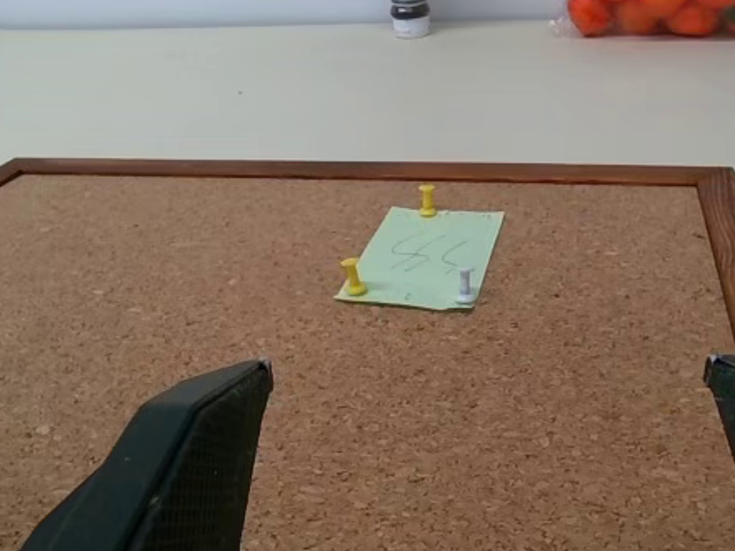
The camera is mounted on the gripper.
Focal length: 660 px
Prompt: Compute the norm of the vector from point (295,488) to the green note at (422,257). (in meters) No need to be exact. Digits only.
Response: 0.11

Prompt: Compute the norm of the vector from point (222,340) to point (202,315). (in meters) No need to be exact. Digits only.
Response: 0.02

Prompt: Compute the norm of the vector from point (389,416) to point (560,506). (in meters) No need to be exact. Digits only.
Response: 0.05

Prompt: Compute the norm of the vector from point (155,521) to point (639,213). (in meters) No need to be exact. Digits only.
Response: 0.25

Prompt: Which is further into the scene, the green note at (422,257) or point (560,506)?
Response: green note at (422,257)

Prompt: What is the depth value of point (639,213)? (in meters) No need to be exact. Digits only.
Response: 0.26

